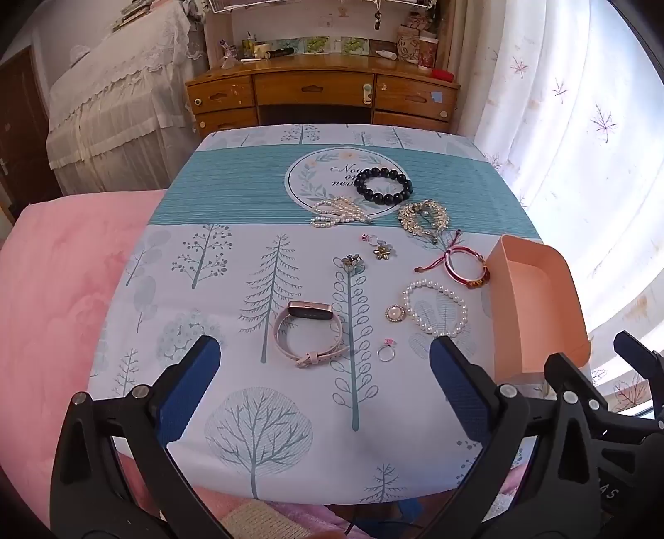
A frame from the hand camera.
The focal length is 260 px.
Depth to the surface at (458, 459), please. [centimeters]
16.0 centimeters
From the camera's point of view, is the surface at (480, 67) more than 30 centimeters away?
yes
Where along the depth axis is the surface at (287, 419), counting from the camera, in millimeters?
197 millimeters
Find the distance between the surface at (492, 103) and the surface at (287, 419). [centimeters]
89.9 centimeters
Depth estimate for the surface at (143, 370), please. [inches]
8.4 inches
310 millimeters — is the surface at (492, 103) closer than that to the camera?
no
